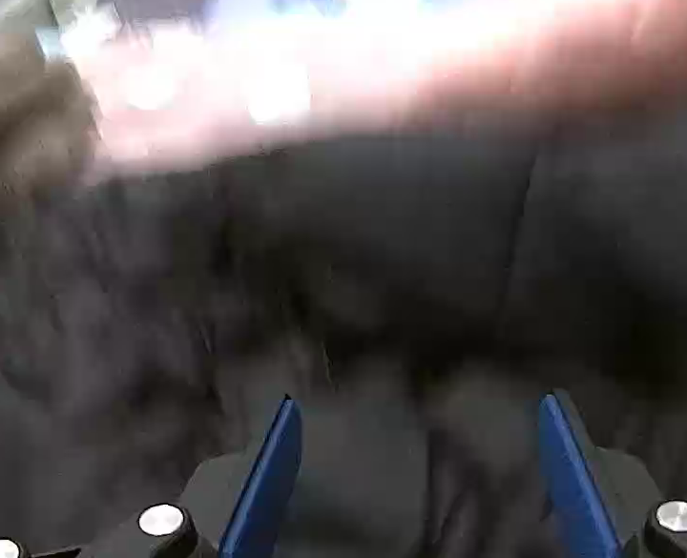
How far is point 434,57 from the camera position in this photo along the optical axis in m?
0.201

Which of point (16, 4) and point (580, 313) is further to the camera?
point (16, 4)

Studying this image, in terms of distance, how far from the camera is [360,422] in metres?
0.165

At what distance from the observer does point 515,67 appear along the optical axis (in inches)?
7.16

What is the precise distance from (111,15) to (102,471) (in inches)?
48.20

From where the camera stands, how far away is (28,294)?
243 mm

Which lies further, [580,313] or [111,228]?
[111,228]

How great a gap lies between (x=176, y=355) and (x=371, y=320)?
0.237 feet

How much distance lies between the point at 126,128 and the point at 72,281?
15.40 inches

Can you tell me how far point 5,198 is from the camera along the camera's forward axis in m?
0.333

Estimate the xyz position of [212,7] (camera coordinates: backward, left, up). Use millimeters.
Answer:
(-913, 235, 455)

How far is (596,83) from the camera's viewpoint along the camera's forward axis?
171mm

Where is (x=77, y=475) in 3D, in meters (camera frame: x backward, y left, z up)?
(-0.180, 0.093, -0.067)

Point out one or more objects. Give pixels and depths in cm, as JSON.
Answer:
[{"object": "black padded garment", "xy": [529, 258], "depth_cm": 15.5}]

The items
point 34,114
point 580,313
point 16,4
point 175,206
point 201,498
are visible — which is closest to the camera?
point 201,498

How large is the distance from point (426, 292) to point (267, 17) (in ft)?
2.344

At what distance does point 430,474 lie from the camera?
0.149m

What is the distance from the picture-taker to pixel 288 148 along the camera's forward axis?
21.0 centimetres
